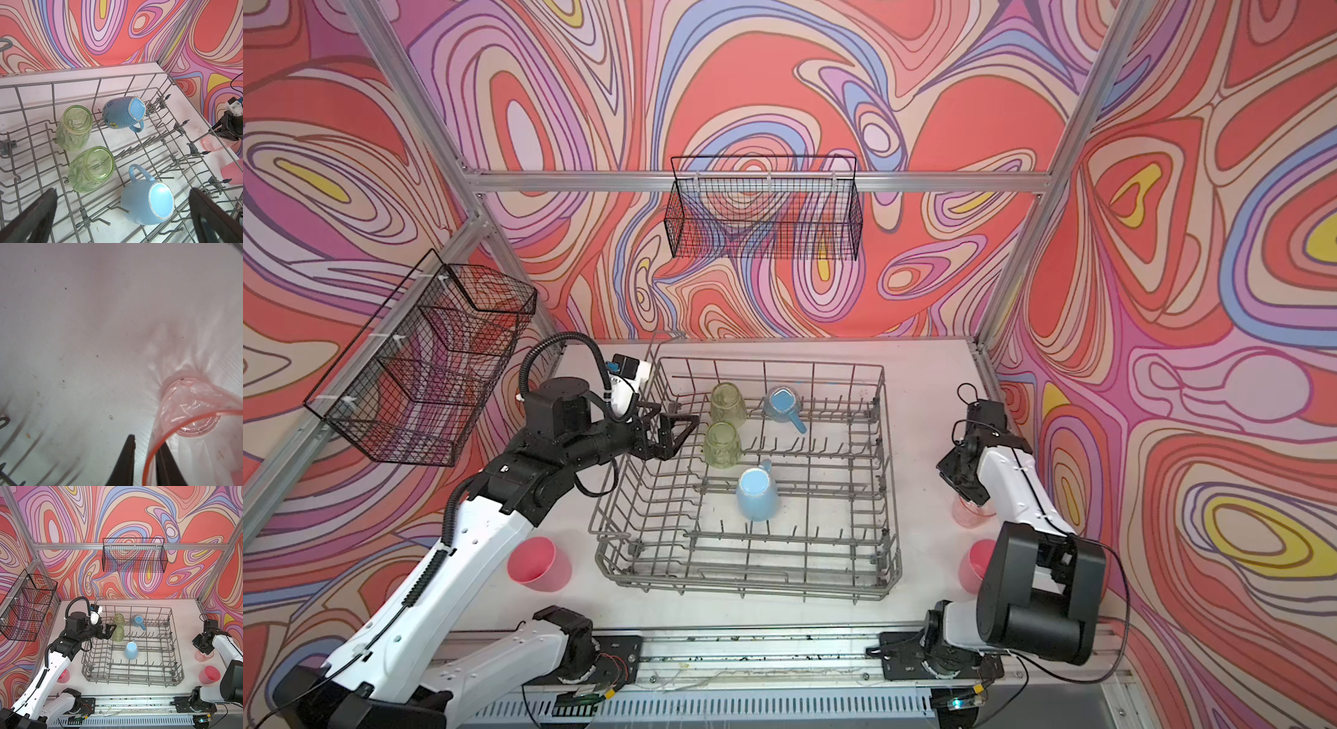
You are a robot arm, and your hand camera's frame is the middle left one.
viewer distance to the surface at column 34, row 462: 21.9 cm.
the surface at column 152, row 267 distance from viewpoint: 13.2 cm.
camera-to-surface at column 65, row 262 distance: 15.7 cm.
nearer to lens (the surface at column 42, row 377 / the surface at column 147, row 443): The surface at column 147, row 443.
